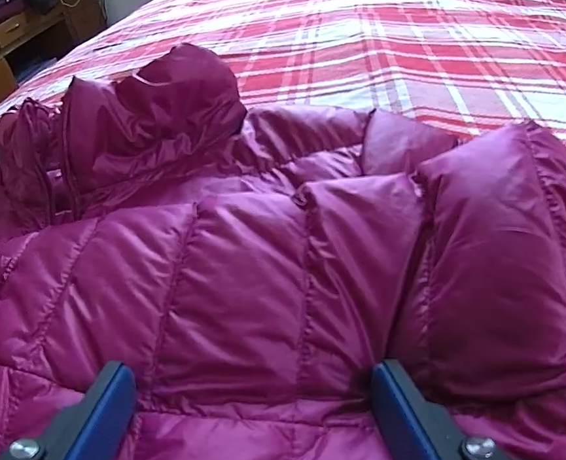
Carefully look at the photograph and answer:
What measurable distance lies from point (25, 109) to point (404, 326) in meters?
0.218

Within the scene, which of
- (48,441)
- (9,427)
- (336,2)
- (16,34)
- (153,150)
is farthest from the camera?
(16,34)

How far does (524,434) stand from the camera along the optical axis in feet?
0.272

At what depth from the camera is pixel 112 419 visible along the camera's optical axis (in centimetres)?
8.3

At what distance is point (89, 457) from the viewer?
67 mm

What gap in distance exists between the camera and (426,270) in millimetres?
119

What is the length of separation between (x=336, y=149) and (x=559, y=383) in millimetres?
135

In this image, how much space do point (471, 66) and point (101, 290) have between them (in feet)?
1.005

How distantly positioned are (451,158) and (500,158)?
0.067 ft

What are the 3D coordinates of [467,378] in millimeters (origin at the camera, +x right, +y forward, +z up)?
(51, 96, -39)

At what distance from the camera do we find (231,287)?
0.120 m

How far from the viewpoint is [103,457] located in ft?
0.240

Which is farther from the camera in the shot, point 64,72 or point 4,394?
point 64,72

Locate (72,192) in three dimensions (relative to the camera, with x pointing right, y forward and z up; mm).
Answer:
(-106, 184, 21)

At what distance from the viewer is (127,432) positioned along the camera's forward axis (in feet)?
0.299

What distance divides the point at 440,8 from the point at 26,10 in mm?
1751

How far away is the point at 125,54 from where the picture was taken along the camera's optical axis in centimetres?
47.5

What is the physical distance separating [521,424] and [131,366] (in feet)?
0.369

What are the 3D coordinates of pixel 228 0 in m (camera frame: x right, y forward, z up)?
(-0.090, 0.651, 0.423)

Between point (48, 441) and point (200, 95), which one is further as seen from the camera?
point (200, 95)

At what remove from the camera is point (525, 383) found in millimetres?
85

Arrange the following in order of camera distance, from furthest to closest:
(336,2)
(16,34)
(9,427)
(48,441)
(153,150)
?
(16,34) > (336,2) > (153,150) > (9,427) > (48,441)

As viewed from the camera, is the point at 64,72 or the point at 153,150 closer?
the point at 153,150
